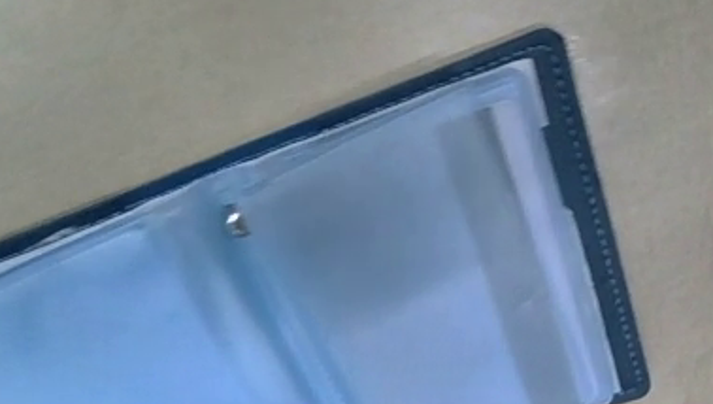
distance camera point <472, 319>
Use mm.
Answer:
194 millimetres
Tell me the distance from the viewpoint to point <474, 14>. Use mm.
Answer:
178 millimetres
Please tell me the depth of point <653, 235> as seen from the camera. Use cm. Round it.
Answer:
20 centimetres
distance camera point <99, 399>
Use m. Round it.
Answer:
0.19 metres
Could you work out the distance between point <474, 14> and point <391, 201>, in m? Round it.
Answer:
0.04 metres
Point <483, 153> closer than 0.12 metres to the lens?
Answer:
no
